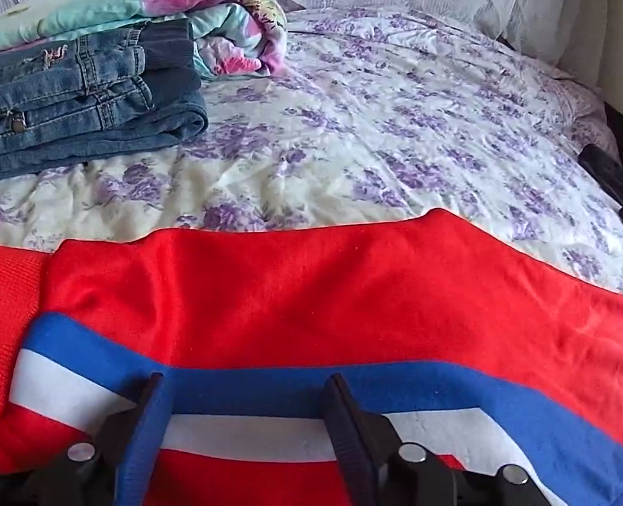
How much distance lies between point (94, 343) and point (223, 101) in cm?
26.2

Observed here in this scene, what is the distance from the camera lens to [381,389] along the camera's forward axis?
0.12m

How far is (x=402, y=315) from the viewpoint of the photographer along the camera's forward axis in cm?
15.1

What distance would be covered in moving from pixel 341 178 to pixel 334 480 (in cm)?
18.1

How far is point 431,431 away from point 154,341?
10.1cm

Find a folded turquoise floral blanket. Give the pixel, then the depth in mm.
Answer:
(92, 3), 277 mm

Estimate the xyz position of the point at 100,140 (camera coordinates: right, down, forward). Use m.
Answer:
(-0.137, -0.081, 0.208)

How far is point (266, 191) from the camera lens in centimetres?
20.6

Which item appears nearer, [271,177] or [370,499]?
[370,499]

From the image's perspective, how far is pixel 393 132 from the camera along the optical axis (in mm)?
356

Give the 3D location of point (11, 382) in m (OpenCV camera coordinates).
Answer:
(-0.088, 0.037, 0.076)

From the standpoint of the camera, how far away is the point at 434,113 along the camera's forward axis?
1.493ft

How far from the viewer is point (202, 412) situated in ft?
0.34

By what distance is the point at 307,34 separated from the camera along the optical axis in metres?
0.61

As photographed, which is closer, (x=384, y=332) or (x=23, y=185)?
(x=384, y=332)

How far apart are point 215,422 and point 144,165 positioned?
0.17 metres

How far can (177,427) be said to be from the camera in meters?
0.10

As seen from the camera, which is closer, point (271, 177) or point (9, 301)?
point (9, 301)
